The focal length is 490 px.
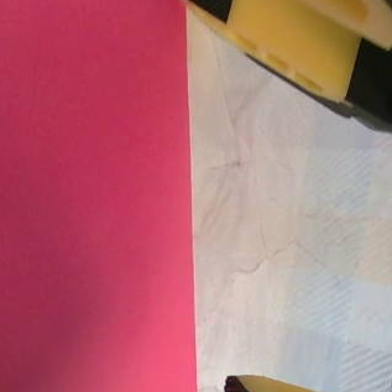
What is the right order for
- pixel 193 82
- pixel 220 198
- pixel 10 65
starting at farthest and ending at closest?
pixel 220 198 → pixel 193 82 → pixel 10 65

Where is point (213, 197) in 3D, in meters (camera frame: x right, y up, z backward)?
(0.006, -0.001, -0.184)

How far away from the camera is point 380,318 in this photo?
50.1 centimetres

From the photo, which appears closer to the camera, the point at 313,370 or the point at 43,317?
the point at 43,317

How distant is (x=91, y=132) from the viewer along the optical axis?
123 mm

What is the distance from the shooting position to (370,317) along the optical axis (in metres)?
0.460

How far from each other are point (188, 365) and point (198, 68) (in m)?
0.104

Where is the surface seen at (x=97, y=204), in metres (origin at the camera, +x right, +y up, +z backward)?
(-0.026, -0.002, -0.127)

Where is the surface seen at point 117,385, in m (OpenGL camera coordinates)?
(-0.023, -0.056, -0.140)

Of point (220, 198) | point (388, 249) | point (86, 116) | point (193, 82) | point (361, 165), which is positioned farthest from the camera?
point (388, 249)

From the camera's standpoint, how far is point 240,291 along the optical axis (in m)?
0.216

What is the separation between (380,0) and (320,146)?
0.205 meters

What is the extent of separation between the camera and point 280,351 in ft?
0.884

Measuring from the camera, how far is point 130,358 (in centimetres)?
14.5

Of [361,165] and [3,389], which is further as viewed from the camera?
[361,165]

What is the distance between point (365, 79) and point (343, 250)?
0.224 metres

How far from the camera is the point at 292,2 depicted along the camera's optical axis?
0.468 ft

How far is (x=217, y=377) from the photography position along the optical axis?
0.206 metres

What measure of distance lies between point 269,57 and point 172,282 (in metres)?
0.077

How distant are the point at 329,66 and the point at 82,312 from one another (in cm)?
9.5

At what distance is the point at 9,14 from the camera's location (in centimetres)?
9.8

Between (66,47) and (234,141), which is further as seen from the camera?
(234,141)

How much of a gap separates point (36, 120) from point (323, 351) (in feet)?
0.959
